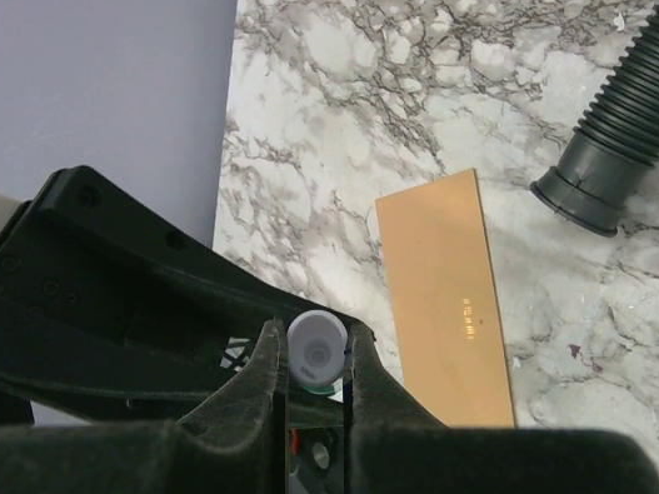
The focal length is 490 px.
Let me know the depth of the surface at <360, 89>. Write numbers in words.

four hundred forty-nine millimetres

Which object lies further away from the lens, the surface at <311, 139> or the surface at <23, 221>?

the surface at <311, 139>

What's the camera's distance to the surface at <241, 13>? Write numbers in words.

six hundred millimetres

